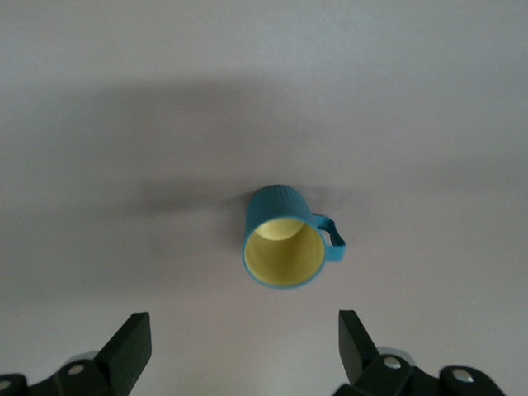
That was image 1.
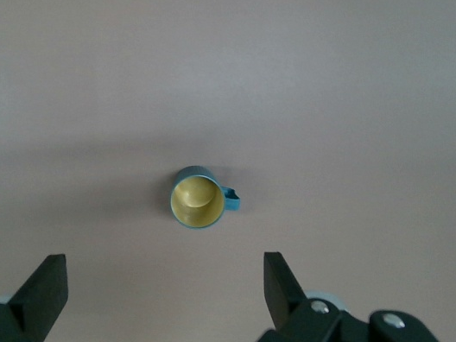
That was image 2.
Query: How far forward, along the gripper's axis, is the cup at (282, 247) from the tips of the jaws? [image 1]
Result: Close to 9.0 inches.
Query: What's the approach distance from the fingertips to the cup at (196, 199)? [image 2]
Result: 16.3 inches or so.
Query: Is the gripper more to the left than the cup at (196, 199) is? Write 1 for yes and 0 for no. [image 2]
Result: 1
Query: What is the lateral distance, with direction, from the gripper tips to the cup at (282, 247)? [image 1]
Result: Probably 1.3 inches to the right.
